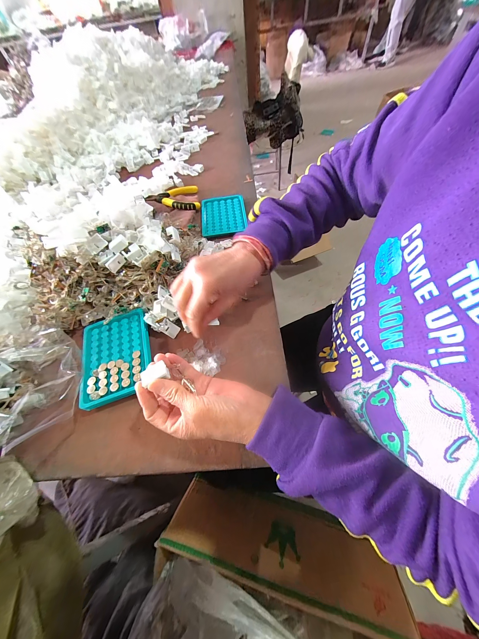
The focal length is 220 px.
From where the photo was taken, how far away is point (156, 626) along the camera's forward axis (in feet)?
1.273

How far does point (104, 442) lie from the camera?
27.7cm

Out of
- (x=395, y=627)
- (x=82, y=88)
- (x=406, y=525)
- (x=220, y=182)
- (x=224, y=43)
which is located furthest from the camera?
(x=224, y=43)

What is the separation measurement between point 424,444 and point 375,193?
261 millimetres

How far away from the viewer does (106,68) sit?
745mm

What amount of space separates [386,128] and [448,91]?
64 mm

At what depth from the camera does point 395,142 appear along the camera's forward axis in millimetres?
211

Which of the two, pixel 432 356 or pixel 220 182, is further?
pixel 220 182

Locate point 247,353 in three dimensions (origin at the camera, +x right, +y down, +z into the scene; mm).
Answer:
(11, 48, 314)

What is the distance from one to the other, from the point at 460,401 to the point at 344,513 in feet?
0.473

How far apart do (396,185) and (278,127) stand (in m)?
1.673

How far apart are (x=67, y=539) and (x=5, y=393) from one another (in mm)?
232

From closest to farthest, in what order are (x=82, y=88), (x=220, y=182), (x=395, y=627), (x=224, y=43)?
1. (x=395, y=627)
2. (x=220, y=182)
3. (x=82, y=88)
4. (x=224, y=43)

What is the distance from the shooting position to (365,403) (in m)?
0.227

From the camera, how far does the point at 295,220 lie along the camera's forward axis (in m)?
0.283

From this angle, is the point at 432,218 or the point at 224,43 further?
the point at 224,43

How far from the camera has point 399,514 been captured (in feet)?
0.610

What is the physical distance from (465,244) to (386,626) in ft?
1.754

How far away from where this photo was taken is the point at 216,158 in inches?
25.28

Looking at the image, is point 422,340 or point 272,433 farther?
point 272,433

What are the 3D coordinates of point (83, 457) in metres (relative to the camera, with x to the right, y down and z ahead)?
(-0.192, 0.170, 0.270)

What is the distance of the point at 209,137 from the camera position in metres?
0.718

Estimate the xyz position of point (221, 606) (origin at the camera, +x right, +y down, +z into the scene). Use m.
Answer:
(-0.024, 0.373, 0.285)
